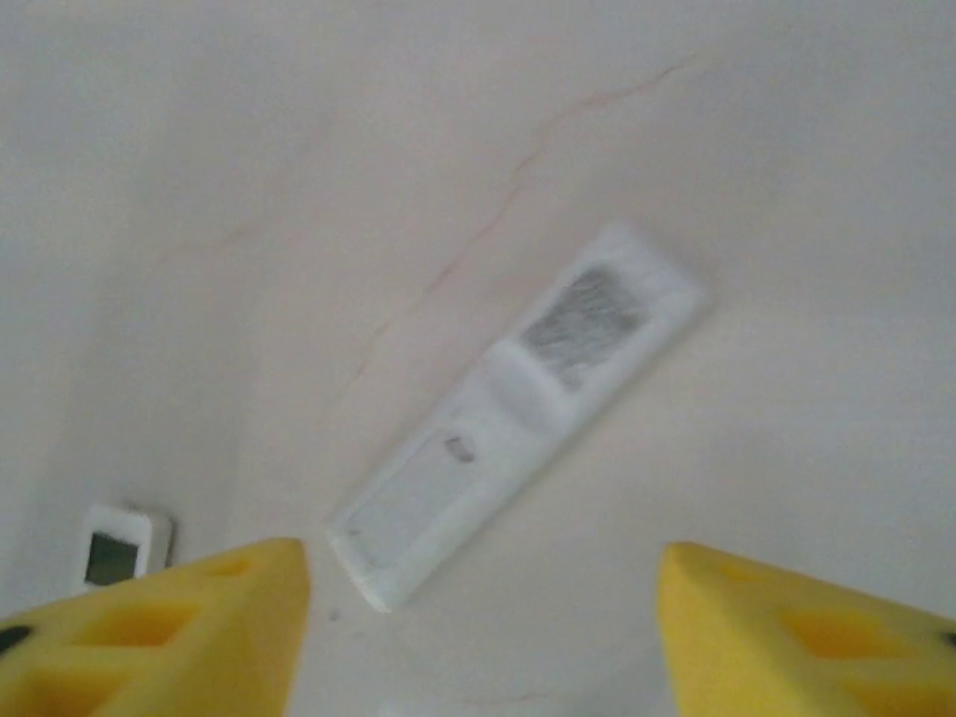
What's the distance from the claw tips to the long remote at pixel (514, 414), in cm? Tell me briefly. About 14.9 cm straight-line.
Distance, please: fingertips to the small remote at pixel (117, 550). (Unit: cm) Tell me briefly. 28.9 cm away.
